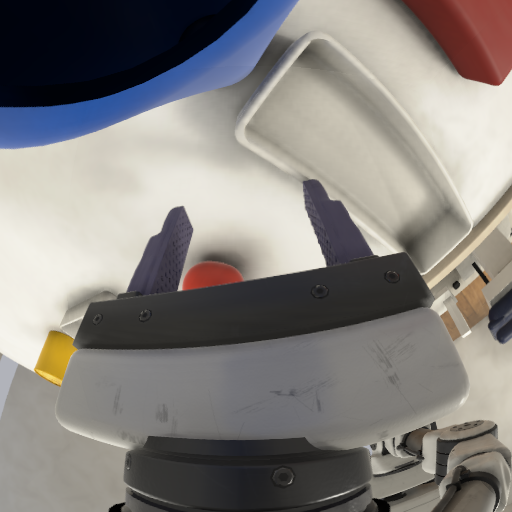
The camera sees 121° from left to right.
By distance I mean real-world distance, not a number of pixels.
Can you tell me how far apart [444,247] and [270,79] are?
214mm

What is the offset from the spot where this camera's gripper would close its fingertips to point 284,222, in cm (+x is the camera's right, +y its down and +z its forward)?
(3.2, 0.2, 6.3)

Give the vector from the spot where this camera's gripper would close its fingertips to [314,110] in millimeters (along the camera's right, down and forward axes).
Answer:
(48, -70, -5)

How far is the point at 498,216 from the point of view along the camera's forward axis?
19.0 centimetres

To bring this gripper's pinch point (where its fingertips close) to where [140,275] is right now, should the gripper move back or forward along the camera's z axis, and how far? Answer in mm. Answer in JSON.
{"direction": "back", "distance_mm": 49}

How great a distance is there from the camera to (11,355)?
1.670 feet

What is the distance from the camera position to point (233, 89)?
0.14m

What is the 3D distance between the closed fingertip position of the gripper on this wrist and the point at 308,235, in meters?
0.09

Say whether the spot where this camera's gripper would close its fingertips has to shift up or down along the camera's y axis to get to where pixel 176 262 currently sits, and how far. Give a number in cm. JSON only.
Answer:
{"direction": "down", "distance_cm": 3.5}

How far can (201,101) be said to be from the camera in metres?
0.14

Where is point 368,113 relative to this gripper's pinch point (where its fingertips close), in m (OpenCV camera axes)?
(0.090, -0.073, -0.006)

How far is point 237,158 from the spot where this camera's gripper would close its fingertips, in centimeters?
4.8

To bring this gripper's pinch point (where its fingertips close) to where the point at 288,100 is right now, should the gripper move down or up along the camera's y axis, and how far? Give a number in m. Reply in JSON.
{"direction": "up", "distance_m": 0.074}

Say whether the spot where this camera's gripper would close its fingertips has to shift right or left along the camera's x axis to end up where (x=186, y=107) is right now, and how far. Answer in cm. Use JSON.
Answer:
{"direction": "left", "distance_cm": 4.2}

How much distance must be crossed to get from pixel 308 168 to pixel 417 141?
0.273 ft

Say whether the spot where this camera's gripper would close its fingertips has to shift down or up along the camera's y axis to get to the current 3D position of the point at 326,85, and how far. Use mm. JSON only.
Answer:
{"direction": "up", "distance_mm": 84}

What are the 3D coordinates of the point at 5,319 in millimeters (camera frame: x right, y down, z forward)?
(-589, 149, 336)

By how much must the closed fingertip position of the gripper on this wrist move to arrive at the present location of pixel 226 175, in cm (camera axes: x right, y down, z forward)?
(-1.6, -3.1, 3.2)

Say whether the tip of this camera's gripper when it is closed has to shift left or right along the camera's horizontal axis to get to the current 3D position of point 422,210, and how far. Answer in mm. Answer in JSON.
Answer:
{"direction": "right", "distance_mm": 173}

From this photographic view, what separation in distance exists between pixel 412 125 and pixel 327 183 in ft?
0.26
